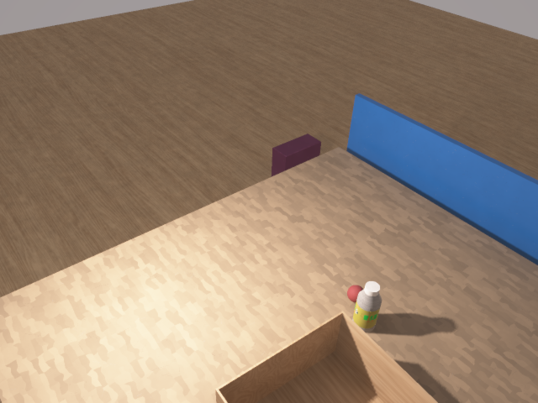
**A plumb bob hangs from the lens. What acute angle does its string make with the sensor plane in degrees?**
38 degrees.

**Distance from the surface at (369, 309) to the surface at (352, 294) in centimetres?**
9 cm.

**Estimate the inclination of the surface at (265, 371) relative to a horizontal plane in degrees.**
90 degrees.

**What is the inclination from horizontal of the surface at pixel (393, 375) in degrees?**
90 degrees.

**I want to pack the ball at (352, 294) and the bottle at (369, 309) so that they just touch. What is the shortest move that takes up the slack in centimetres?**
2 cm.

